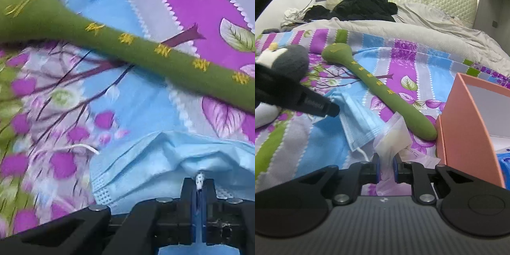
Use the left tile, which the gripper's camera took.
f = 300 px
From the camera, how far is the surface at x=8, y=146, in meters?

~0.245 m

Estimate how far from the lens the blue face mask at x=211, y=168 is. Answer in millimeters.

~152 mm

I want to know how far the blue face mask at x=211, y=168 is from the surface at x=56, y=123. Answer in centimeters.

~15.0 cm

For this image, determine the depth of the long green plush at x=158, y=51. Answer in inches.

~10.4 in

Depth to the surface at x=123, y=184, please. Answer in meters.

~0.166 m

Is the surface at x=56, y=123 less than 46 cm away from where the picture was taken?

Yep

